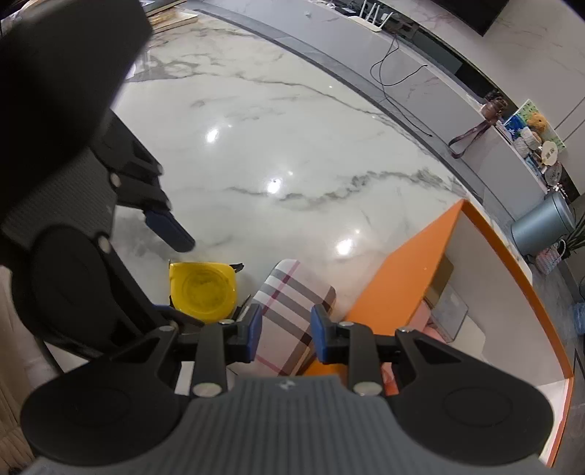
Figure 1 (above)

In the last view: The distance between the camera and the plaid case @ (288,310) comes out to 20.9 cm.
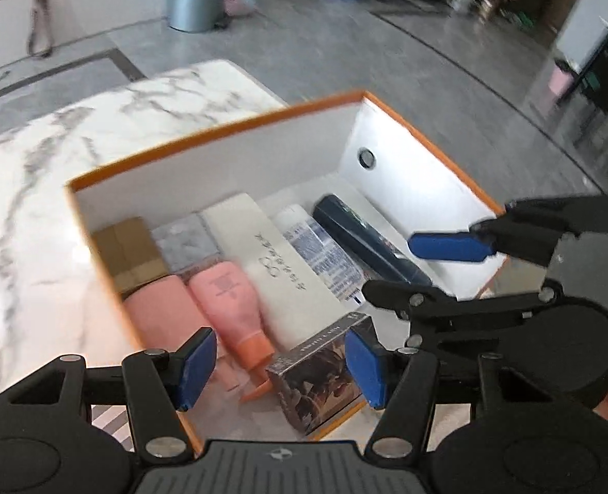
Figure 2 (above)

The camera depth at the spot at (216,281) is 28.1 cm.
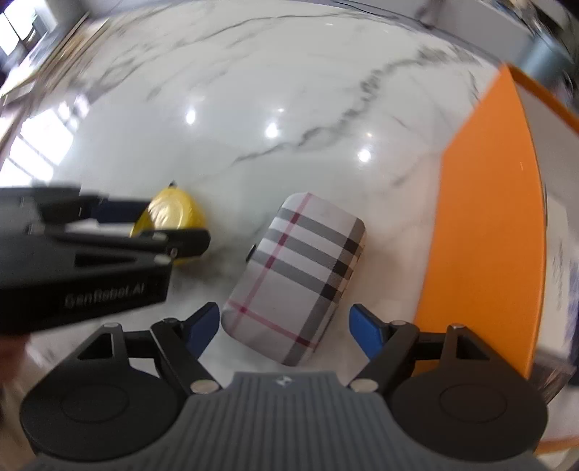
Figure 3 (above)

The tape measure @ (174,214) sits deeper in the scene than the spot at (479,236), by 4.5 cm.
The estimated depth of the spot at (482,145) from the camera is 13.3 cm.
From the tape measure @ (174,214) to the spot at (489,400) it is 17.9 cm.
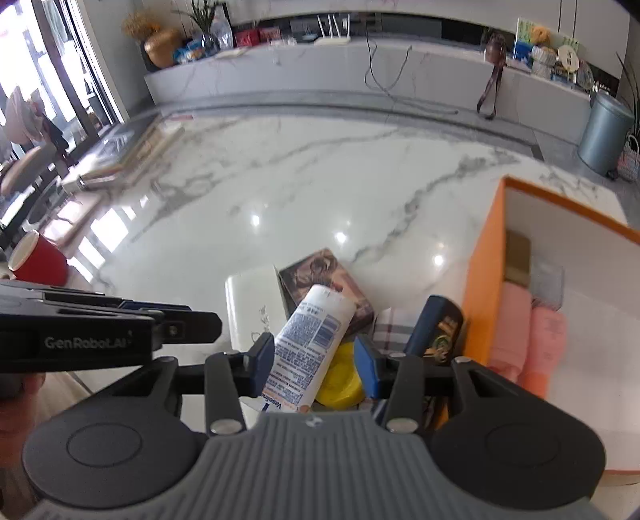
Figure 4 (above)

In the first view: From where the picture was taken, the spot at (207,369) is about 6.4 cm away.
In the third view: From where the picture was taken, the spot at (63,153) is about 22.8 cm away.
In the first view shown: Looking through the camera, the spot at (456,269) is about 23.5 cm away.
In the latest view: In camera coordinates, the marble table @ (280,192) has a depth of 40.6 cm.
